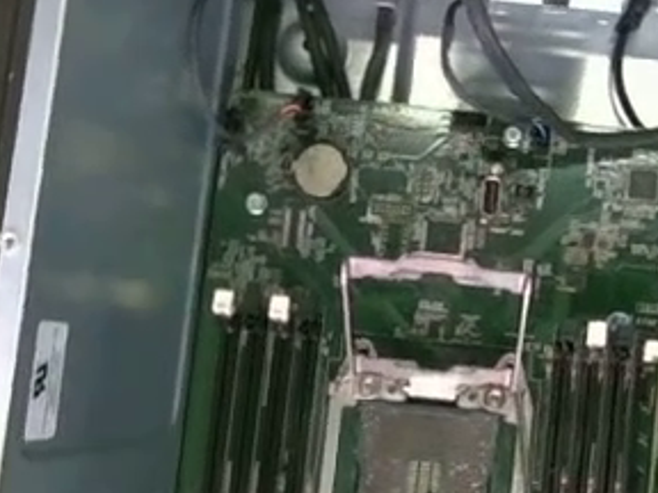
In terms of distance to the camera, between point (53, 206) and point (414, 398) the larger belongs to point (414, 398).
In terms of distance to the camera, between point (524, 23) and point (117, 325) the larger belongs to point (524, 23).
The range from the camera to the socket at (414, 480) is 329 mm.
